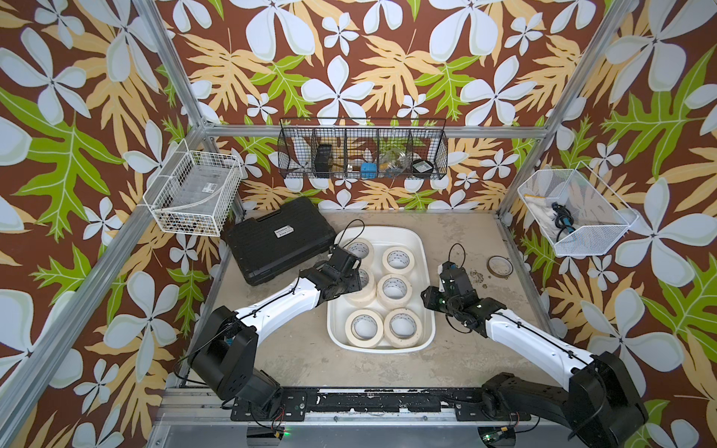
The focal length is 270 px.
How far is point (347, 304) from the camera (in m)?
0.948
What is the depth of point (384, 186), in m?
1.171
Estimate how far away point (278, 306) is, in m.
0.514
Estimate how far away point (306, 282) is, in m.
0.602
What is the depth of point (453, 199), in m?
1.230
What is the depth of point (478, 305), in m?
0.626
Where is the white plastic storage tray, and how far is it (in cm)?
(391, 311), 86.6 cm
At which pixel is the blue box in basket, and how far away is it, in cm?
(369, 170), 96.9 cm
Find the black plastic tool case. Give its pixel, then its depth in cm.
(273, 242), 105.1 cm
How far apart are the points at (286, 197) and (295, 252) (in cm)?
32.6
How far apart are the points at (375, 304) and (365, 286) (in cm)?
8.5
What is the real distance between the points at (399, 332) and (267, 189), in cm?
79.9
